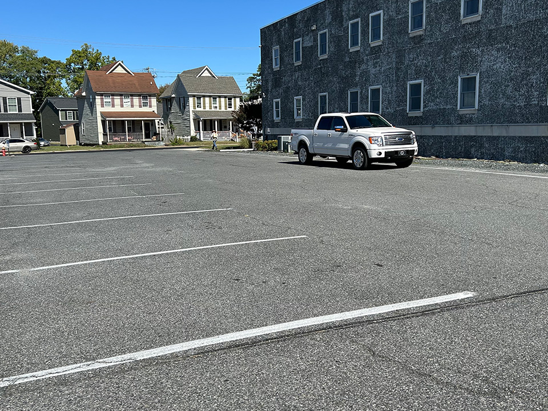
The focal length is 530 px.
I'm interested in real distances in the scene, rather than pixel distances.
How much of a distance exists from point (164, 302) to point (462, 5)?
21264 mm

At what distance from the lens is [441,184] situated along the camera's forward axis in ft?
45.7

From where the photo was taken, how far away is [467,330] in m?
4.19

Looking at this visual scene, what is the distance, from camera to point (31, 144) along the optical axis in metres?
50.7

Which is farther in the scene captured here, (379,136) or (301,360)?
(379,136)

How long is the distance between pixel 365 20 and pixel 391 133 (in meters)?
11.5

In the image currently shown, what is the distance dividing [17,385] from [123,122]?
62.8 metres

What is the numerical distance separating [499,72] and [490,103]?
1.22 m

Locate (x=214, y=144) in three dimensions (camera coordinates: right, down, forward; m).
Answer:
(-4.85, -4.94, 43.33)

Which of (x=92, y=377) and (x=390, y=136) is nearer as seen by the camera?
(x=92, y=377)

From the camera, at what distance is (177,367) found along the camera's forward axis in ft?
11.9

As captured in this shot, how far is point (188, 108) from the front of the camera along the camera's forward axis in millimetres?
63882

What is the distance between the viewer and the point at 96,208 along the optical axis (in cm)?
1123

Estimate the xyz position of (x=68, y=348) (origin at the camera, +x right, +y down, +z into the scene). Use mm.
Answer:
(-1531, 1067, 3971)

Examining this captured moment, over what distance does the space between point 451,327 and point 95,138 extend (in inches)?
2507

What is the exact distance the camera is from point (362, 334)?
4.15 metres

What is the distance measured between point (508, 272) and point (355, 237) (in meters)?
2.36

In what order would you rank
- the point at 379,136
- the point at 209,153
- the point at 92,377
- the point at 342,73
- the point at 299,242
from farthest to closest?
the point at 209,153 > the point at 342,73 > the point at 379,136 > the point at 299,242 > the point at 92,377

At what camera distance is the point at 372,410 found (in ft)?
10.1

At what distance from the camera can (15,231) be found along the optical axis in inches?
347

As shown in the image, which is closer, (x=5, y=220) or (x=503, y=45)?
(x=5, y=220)

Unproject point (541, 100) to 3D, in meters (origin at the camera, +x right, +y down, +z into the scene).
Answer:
(9.60, -3.78, 19.26)

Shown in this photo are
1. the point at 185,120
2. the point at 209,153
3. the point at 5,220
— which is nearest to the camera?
the point at 5,220
